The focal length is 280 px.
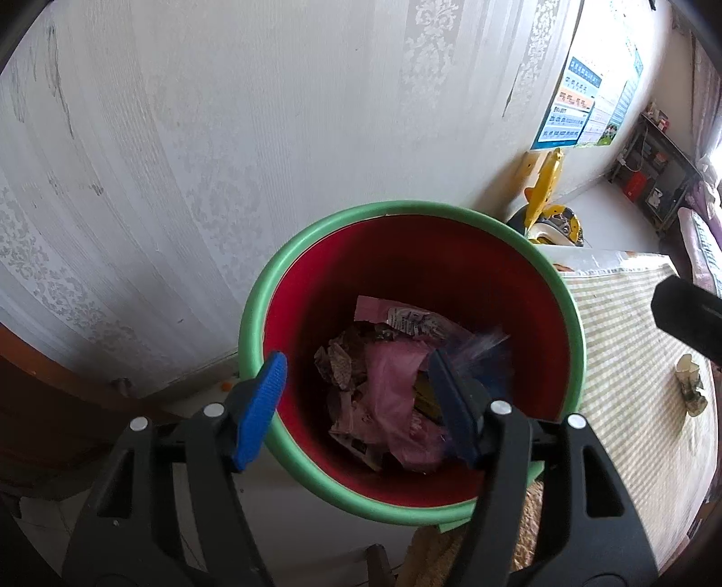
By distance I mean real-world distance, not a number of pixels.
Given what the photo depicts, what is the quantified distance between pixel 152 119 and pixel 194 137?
0.157 ft

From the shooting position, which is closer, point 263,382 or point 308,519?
point 263,382

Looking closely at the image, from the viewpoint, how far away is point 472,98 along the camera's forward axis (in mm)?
324

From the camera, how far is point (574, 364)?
15.1cm

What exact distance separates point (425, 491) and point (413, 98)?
0.398 meters

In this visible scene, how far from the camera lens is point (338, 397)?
271 millimetres

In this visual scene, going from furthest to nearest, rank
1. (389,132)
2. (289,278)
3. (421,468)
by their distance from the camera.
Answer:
1. (389,132)
2. (421,468)
3. (289,278)

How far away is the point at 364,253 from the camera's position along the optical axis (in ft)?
0.830

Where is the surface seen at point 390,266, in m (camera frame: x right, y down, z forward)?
(0.031, -0.017, 0.274)

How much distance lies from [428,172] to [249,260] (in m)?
0.307

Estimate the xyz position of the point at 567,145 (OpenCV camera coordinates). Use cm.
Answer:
(68.0, -44.8, 62.9)

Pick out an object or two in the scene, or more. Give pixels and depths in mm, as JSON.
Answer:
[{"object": "red bin", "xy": [451, 271], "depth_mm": 262}, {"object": "pale patterned wall", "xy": [226, 158], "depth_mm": 232}, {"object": "pink wrapper", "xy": [388, 398], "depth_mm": 231}]

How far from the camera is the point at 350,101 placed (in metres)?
0.252

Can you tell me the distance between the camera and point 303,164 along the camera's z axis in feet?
0.953

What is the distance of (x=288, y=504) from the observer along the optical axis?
0.452 meters

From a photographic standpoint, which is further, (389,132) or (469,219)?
(389,132)

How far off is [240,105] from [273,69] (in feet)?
0.147

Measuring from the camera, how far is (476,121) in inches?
14.54
